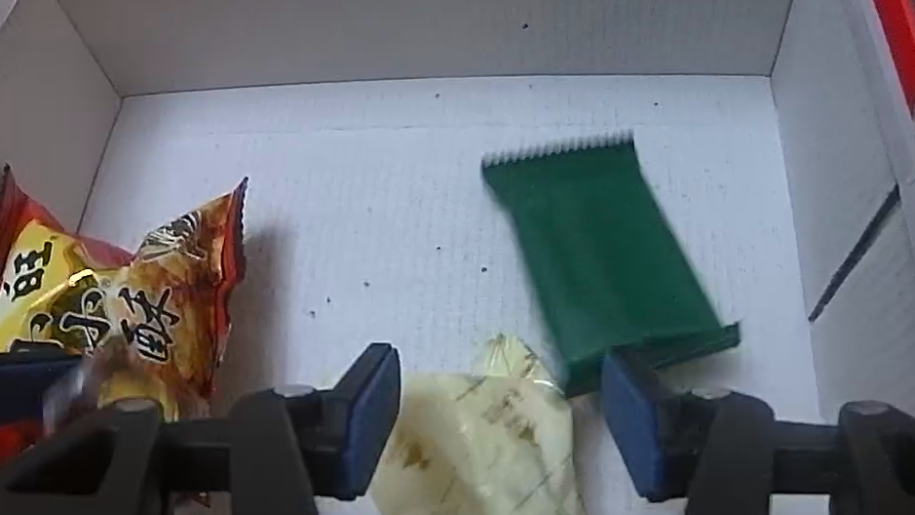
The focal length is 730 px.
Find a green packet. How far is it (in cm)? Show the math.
Position in the image: (613, 278)
Edges: (531, 282), (671, 230)
Span in the image = √((671 − 531)² + (282 − 230)²) = 149 px
Real span ≈ 4.6 cm
Depth = focal length × real span ÷ span in the image = 730 × 4.6 ÷ 149 = 22.5 cm
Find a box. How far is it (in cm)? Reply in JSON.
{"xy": [336, 19], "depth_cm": 25.1}
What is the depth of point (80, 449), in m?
0.07
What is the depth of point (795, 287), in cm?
22.2
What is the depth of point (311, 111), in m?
0.27
